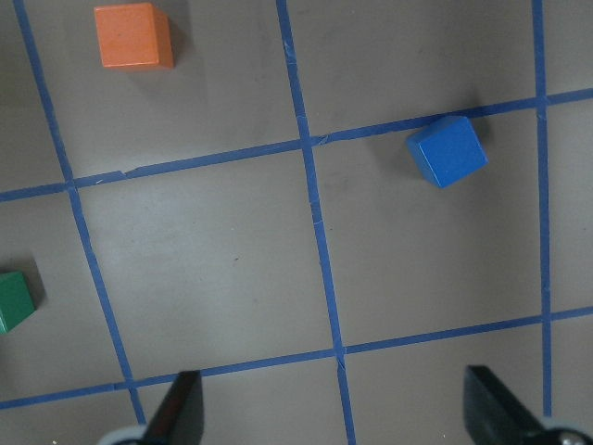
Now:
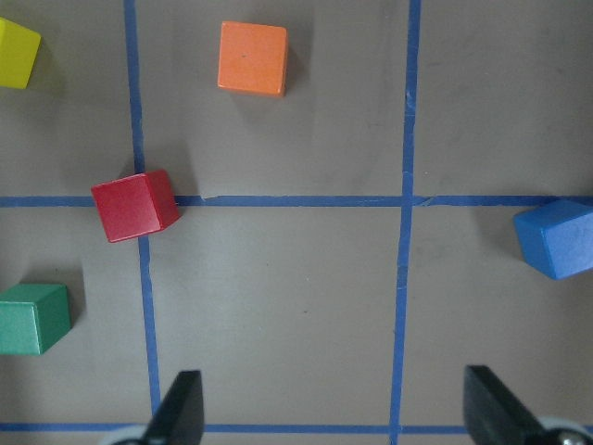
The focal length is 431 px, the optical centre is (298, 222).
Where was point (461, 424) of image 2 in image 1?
[399, 337]
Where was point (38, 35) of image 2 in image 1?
out of view
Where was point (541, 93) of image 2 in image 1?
[407, 20]
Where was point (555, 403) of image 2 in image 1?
[480, 305]
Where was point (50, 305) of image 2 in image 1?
[8, 289]
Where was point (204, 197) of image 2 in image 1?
[124, 172]
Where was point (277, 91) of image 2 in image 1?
[156, 61]
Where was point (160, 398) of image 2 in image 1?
[127, 358]
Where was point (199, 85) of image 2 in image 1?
[97, 70]
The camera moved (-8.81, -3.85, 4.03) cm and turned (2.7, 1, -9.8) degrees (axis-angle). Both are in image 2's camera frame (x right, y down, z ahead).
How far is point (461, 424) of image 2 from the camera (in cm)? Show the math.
Match in image 1: (399, 337)
Lens distortion: small
Corrected for the turn = (399, 337) rotated by (-2.7, -1, 9.8) degrees = (370, 374)
Shift in x = 370 - 461 = -91 px
Pixels from centre = 370 - 298 = 72 px
Depth = (focal length * move right - pixels from centre * move ahead) / shift = (431 * (-8.81) - 72 * 4.03) / (-91) = (-3797.11 - 290.16) / (-91) = -4087.27 / (-91) = 44.9 cm
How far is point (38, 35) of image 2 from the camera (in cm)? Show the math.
Match in image 1: out of view, so can't triangulate
Depth by eye: about 36.5 cm
